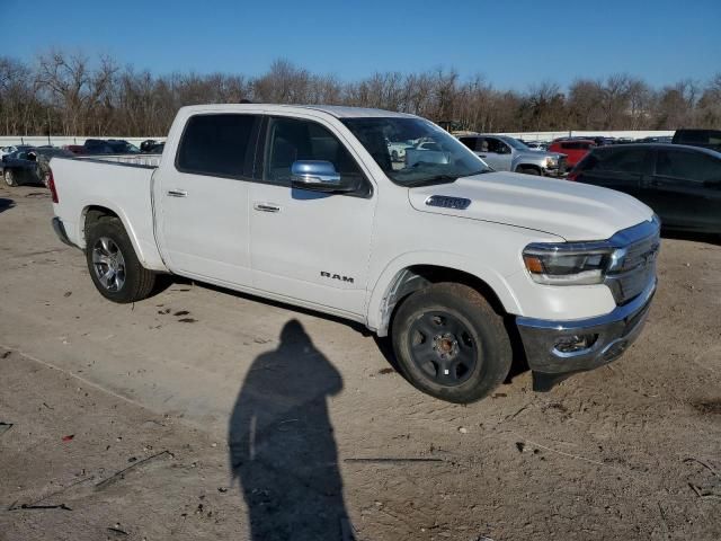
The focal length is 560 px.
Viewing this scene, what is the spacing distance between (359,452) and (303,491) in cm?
48

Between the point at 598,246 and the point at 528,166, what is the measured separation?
52.5 feet

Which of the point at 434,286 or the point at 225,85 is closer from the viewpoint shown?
the point at 434,286

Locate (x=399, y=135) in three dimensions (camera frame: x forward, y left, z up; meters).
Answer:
(4.50, -0.31, 1.09)

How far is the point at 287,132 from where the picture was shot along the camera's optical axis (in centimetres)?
449

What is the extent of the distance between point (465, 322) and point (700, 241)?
307 inches

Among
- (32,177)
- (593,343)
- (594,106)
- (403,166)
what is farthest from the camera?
(594,106)

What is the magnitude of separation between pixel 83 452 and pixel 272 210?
2.10 meters

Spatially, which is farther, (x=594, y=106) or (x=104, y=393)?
(x=594, y=106)

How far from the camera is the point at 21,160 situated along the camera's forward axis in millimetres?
19812

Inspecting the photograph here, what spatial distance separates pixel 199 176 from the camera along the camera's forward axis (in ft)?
15.9

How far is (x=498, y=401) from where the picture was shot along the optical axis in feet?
12.9

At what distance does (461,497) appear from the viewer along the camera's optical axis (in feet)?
9.53

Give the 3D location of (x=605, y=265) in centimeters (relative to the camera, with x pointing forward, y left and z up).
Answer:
(333, -146, 3)

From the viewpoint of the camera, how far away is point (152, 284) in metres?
5.82

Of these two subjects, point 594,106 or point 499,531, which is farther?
point 594,106

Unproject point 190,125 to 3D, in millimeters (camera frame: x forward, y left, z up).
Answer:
(5098, 1550, 1324)

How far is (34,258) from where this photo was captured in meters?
8.10

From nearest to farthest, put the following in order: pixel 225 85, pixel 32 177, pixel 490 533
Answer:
pixel 490 533, pixel 32 177, pixel 225 85

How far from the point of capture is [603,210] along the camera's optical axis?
362cm

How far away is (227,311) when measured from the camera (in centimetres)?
568

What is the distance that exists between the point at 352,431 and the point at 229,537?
1.10 m

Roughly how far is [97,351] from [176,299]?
1.45m
